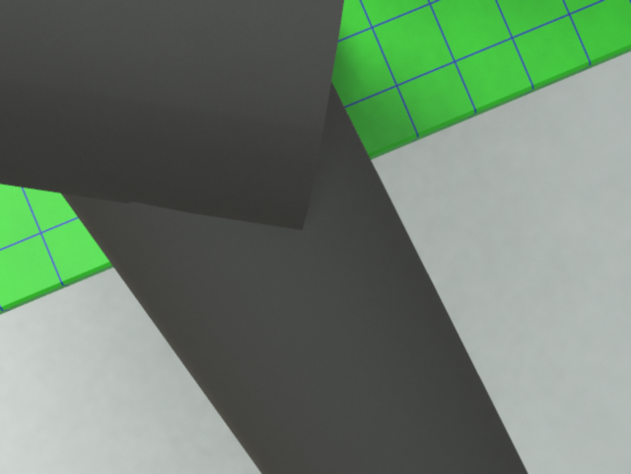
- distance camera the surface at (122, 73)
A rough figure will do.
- 29 cm
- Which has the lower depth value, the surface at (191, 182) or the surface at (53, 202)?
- The surface at (191, 182)
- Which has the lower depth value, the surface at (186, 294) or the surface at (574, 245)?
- The surface at (186, 294)
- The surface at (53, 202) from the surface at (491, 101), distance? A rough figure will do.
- 26 cm
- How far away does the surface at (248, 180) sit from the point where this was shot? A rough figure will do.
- 30 cm
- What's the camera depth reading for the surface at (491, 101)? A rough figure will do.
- 77 cm
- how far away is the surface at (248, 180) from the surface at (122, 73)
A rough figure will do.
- 4 cm
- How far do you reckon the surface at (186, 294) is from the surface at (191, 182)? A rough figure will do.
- 5 cm
